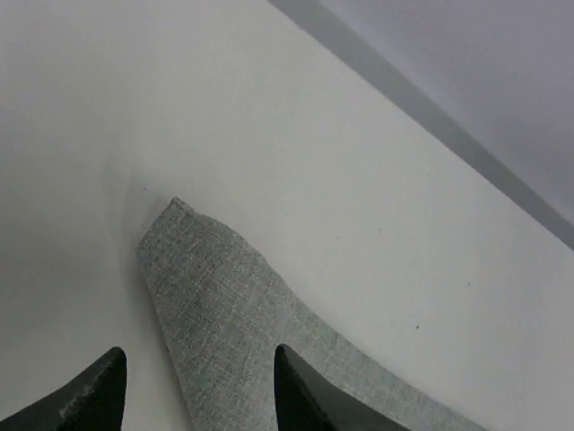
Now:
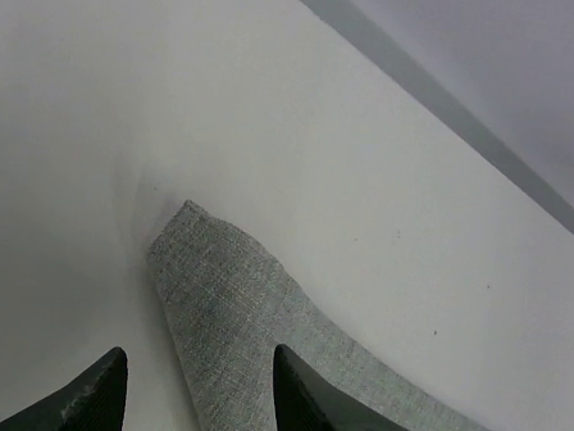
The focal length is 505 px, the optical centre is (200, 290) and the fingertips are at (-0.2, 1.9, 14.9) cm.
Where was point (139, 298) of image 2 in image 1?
[129, 291]
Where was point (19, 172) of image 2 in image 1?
[15, 174]
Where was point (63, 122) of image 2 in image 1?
[56, 127]
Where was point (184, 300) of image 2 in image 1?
[171, 292]
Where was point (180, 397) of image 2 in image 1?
[169, 384]
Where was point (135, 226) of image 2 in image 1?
[125, 224]
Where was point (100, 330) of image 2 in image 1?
[92, 322]
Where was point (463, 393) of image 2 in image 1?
[447, 386]
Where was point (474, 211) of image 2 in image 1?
[456, 212]
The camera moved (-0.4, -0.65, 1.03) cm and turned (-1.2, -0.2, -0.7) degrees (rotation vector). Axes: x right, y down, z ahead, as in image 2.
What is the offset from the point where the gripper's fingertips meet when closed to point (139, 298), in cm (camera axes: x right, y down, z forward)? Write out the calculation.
Same point in image 1: (129, 291)
Lens distortion: small
Corrected for the turn = (129, 291) rotated by (1.2, 0.2, 0.7) degrees = (131, 280)
Parallax in y = 280 - 298 = -18 px
Pixels from centre = 280 - 290 = -10 px
Depth = (focal length * move down - pixels from centre * move ahead) / parallax = (505 * (-0.65) - (-10) * 1.03) / (-18) = (-328.25 - (-10.3)) / (-18) = -317.95 / (-18) = 17.7 cm
Right of the camera = (x - centre x) * depth / focal length = (139 - 200) * 17.7 / 505 = -2.1 cm
Down from the camera = (y - centre y) * depth / focal length = (298 - 290) * 17.7 / 505 = 0.3 cm
Offset = (right, down, depth) - fingertips = (-2.1, 0.3, 17.7) - (-0.2, 1.9, 14.9) = (-1.9, -1.6, 2.8) cm
If I closed now, would that point be between the fingertips? no
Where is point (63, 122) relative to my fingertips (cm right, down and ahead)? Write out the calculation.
Same point in image 1: (56, 127)
Lens distortion: small
Corrected for the turn = (56, 127) rotated by (1.2, 0.2, 0.7) degrees = (59, 114)
Parallax in y = 114 - 122 = -8 px, too small to triangulate
Depth ≈ 15.5 cm
Right of the camera = (x - centre x) * depth / focal length = (63 - 200) * 15.5 / 505 = -4.2 cm
Down from the camera = (y - centre y) * depth / focal length = (122 - 290) * 15.5 / 505 = -5.2 cm
Offset = (right, down, depth) - fingertips = (-4.2, -5.2, 15.5) - (-0.2, 1.9, 14.9) = (-4.0, -7.1, 0.6) cm
If I closed now, would that point be between the fingertips? no
